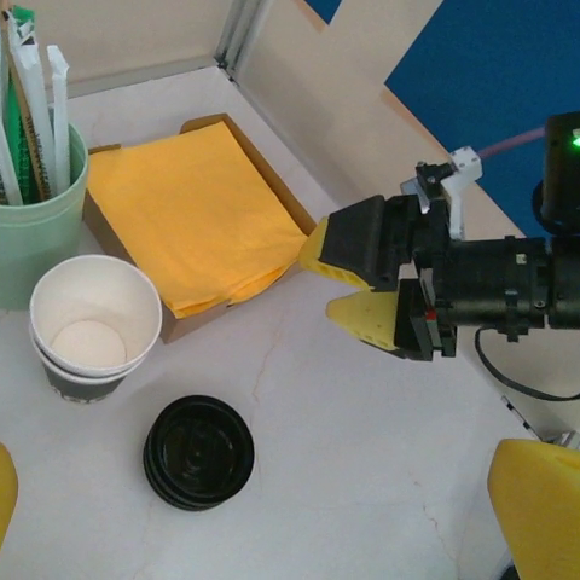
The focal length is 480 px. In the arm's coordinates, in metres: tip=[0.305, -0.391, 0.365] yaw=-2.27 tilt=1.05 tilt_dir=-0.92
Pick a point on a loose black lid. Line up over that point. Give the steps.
Loose black lid: pixel (197, 452)
Spot straight below the gripper: (94, 557)
Offset right in the picture ~ 0.070 m
Offset up in the picture ~ 0.078 m
Picture right, in the arm's axes = (cos(yaw), sin(yaw)) = (cos(-2.27), sin(-2.27)) = (-0.644, -0.765)
Picture up, in the arm's axes = (-sin(yaw), cos(yaw)) = (0.765, -0.644)
Move = offset right * picture right + offset up * picture up = 0.070 * (-0.644, -0.765) + 0.078 * (0.765, -0.644) = (0.015, -0.104) m
Target = tip + move = (0.305, -0.391) + (0.015, -0.104) = (0.320, -0.495) m
Distance to move = sqrt(0.015**2 + (-0.104)**2) = 0.105 m
Lined up before the move (within 0.02 m)? 0.105 >= 0.02, so no
